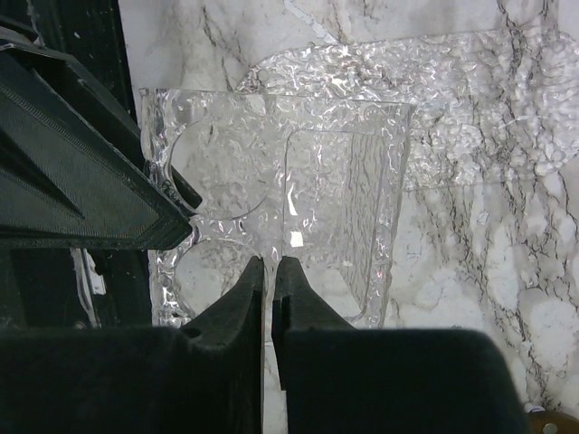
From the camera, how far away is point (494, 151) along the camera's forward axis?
0.936 feet

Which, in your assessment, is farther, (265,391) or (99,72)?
(99,72)

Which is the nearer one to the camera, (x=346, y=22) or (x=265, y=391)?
(x=265, y=391)

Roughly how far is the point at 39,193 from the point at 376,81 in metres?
0.243

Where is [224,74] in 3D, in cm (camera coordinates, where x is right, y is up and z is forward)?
(-5.2, 11.4, 28.0)

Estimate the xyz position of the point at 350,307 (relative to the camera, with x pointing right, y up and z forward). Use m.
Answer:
(0.051, -0.077, 0.306)

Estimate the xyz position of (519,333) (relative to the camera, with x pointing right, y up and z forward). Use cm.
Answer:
(20.0, -10.0, 30.8)

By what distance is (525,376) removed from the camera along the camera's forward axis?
314 mm

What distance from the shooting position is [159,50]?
0.913 feet

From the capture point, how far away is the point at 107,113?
147 millimetres

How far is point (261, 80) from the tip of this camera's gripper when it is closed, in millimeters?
183

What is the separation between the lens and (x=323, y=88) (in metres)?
0.280

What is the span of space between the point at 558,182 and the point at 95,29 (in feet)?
1.287

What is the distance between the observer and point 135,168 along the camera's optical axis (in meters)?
0.119

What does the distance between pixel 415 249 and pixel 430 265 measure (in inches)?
0.76

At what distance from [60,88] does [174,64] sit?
15.3 cm

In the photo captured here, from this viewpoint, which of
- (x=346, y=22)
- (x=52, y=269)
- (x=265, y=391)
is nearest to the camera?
(x=265, y=391)

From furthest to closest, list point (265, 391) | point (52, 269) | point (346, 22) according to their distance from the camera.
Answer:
point (52, 269) → point (346, 22) → point (265, 391)

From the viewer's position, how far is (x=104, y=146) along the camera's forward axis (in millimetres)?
114

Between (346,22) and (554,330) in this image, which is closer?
(346,22)

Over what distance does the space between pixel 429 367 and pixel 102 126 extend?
0.516 ft

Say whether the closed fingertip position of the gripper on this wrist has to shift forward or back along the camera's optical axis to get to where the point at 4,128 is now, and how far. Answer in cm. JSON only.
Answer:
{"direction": "back", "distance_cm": 4.2}

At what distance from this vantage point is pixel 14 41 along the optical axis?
114mm

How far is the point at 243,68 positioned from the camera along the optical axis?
27.9cm

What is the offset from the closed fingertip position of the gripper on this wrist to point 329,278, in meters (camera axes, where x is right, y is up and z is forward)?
(0.039, -0.032, 0.153)

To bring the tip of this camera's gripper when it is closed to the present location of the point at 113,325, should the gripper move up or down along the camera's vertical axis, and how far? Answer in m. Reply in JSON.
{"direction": "down", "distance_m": 0.075}

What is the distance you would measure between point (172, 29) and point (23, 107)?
0.687ft
